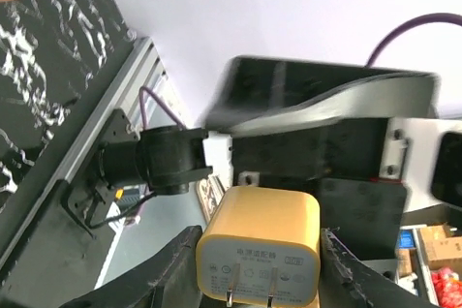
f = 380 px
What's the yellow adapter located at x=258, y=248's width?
0.040 metres

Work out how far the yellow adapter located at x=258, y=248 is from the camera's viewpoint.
0.125 metres

